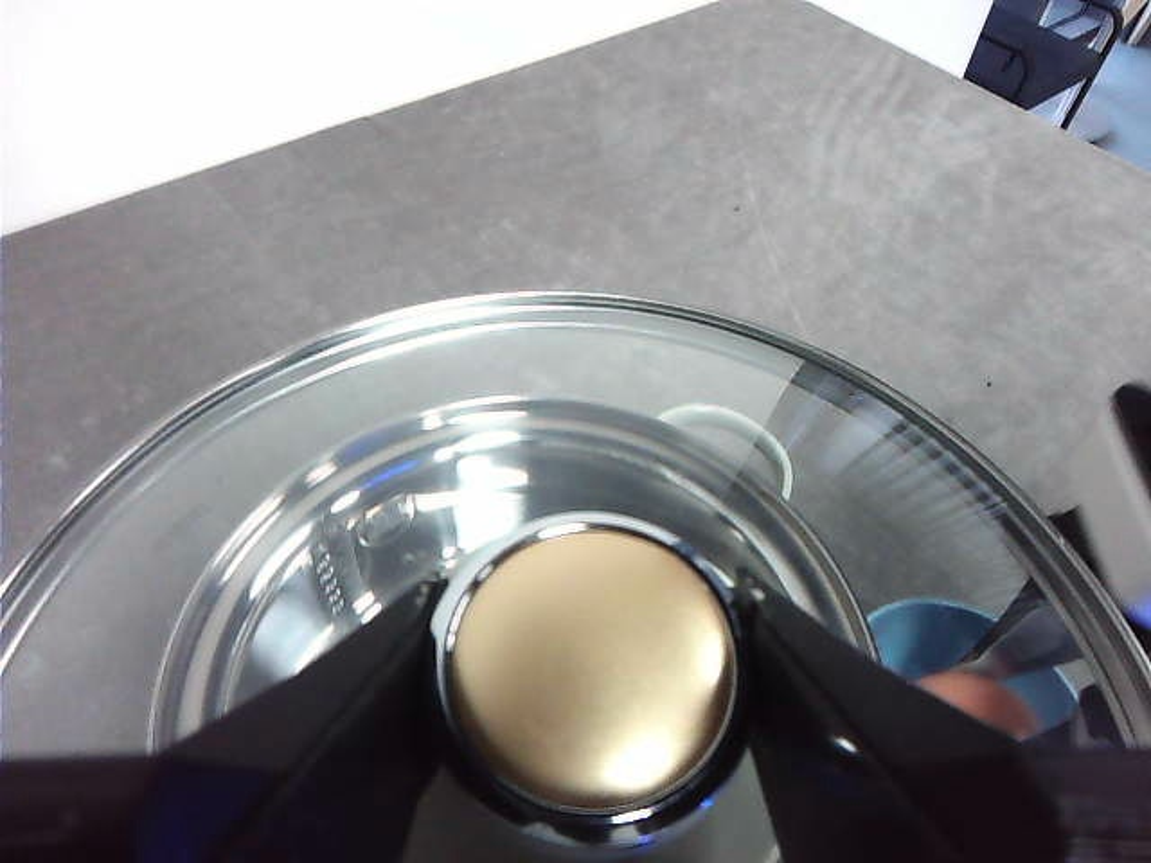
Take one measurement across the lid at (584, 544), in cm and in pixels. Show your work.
True span ≈ 20.6 cm
Opposite edges: (73, 508), (1092, 581)
Span in the image = sqrt((1092 - 73)^2 + (581 - 508)^2) = 1022 px
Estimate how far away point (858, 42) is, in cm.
89.3
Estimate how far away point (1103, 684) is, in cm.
15.8
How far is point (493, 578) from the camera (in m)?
0.108
